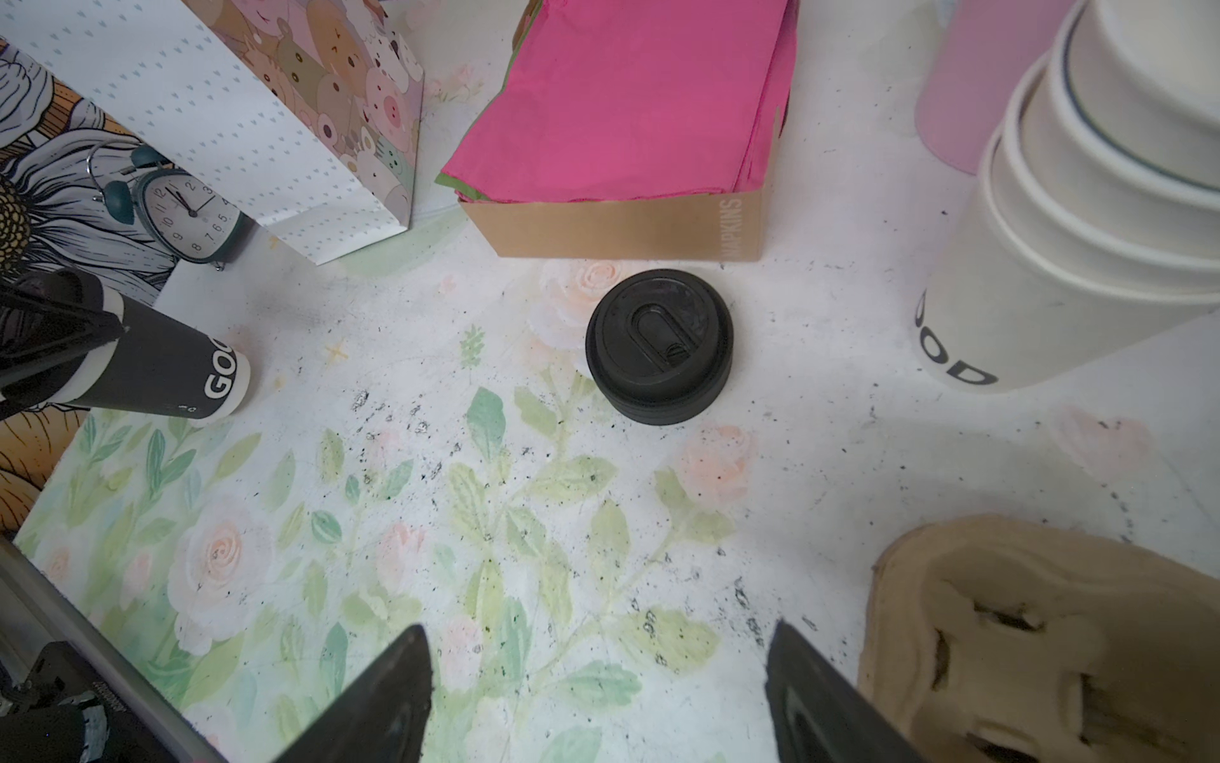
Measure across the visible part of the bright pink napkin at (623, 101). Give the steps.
True span ≈ 21.2 cm
Endpoints: (493, 101), (783, 101)
Span in pixels = 783 − 493 = 290 px
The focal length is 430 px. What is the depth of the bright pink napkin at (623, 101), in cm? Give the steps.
Depth = focal length × true span ÷ span in pixels = 430 × 21.2 ÷ 290 = 31.4 cm
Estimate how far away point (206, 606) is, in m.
0.335
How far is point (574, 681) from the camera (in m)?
0.241
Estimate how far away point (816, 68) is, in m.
0.316
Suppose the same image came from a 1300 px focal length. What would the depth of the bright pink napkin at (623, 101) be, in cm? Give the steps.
Depth = focal length × true span ÷ span in pixels = 1300 × 21.2 ÷ 290 = 95.0 cm
